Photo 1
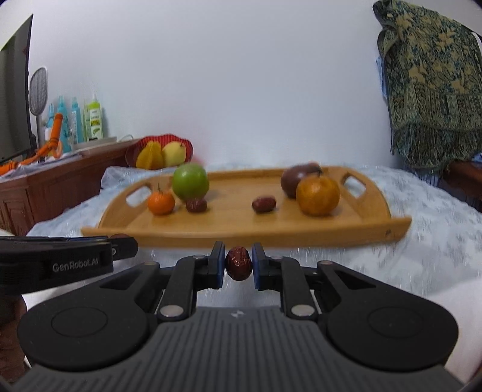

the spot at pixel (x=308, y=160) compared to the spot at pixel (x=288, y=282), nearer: spot at pixel (x=288, y=282)
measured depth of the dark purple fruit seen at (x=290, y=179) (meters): 0.307
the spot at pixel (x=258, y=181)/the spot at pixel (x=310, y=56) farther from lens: spot at pixel (x=310, y=56)
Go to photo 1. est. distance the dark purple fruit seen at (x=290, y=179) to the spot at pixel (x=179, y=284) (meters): 0.258
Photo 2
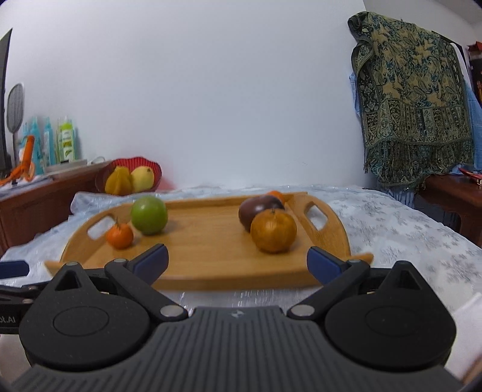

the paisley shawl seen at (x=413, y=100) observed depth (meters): 0.562
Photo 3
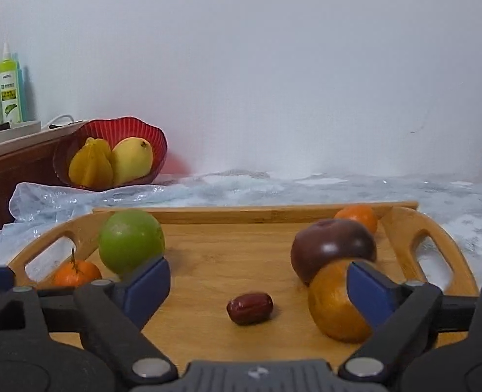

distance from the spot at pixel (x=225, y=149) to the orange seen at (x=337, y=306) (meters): 0.584
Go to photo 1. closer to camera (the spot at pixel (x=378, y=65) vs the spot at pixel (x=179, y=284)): spot at pixel (x=179, y=284)
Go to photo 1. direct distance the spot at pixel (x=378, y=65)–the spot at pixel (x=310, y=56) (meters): 0.253
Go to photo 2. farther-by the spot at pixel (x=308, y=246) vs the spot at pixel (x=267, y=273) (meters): 0.068
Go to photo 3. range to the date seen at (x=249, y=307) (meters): 0.235
